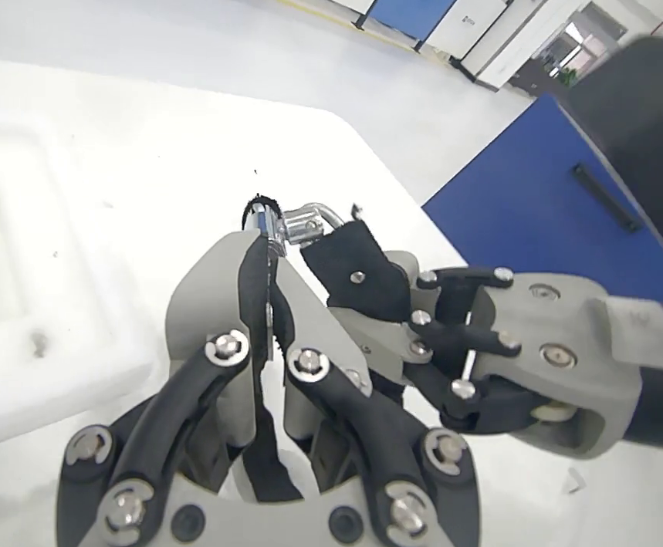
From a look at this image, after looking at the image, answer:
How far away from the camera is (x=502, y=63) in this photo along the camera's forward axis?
5163mm

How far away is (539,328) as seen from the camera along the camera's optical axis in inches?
6.22

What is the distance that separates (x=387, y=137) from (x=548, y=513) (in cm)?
251.2

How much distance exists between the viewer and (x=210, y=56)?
5.936 ft

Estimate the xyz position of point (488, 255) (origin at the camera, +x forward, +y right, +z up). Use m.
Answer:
(0.774, 0.306, 0.035)

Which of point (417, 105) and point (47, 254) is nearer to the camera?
point (47, 254)

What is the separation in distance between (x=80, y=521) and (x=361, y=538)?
48 mm

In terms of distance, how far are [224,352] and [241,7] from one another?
309.7 centimetres

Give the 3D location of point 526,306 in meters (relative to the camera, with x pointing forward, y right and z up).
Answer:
(0.169, 0.082, -0.014)

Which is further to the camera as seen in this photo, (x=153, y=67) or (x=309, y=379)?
(x=153, y=67)

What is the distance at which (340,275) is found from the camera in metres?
0.177

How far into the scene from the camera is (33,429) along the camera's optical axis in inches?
6.34

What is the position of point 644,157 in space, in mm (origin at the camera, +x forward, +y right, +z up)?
(81, 64, 24)

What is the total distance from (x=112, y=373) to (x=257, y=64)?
2.316m

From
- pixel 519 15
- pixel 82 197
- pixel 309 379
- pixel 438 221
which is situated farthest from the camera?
pixel 519 15

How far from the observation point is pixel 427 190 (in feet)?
8.036

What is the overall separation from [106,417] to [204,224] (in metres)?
0.177

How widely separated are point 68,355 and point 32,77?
0.292 meters

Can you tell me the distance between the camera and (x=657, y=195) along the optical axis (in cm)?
8.3

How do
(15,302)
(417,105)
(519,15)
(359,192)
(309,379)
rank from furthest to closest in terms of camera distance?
(519,15) > (417,105) > (359,192) > (15,302) > (309,379)

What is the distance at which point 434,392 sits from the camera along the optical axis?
154 millimetres

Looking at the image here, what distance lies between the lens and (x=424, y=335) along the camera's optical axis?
0.534 feet

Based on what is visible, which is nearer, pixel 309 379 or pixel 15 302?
pixel 309 379
